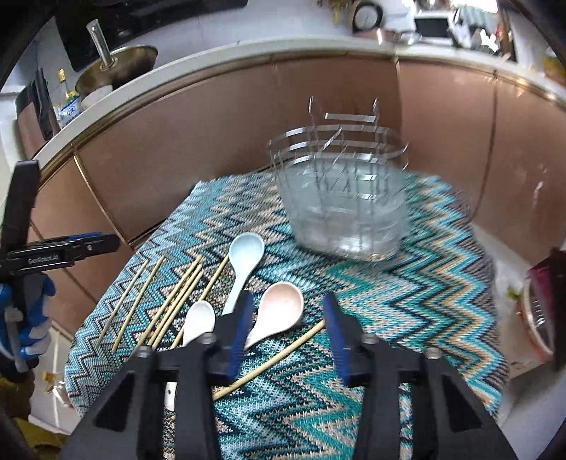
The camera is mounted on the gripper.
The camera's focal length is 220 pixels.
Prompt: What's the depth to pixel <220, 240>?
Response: Approximately 33.6 centimeters.

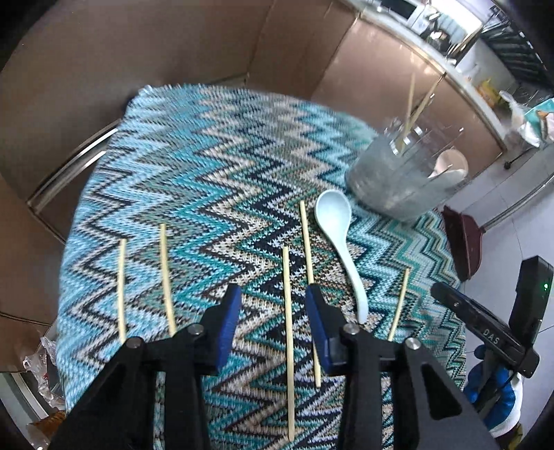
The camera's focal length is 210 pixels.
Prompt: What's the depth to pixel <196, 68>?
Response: Approximately 30.4 centimeters.

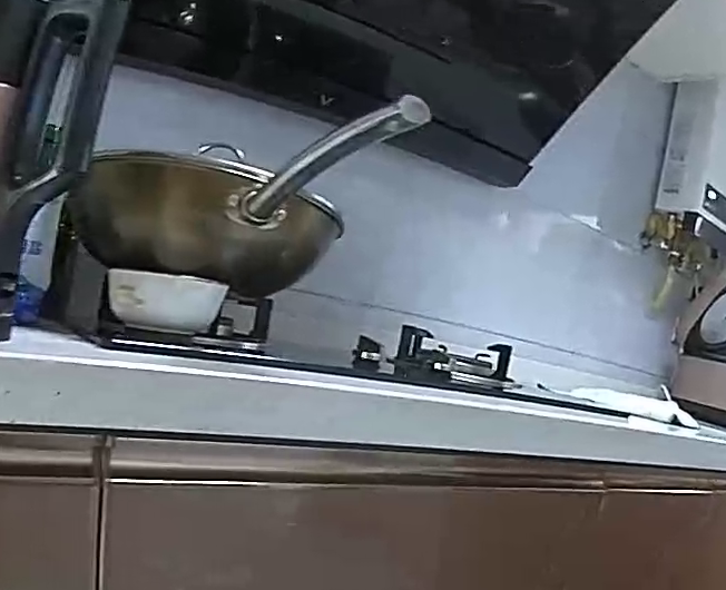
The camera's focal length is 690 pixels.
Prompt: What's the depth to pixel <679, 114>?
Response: Approximately 160.6 centimeters.

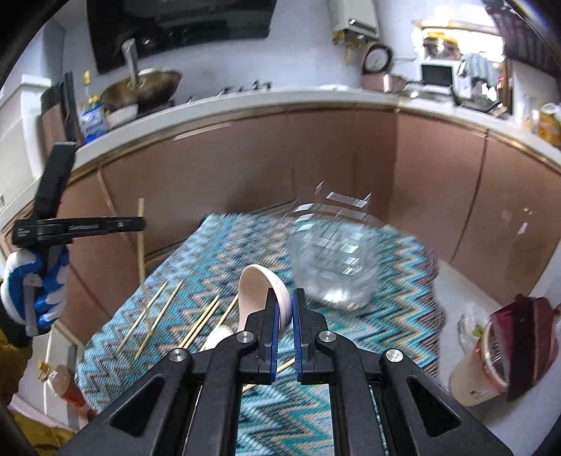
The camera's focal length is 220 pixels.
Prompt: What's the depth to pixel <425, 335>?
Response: Approximately 25.9 centimeters.

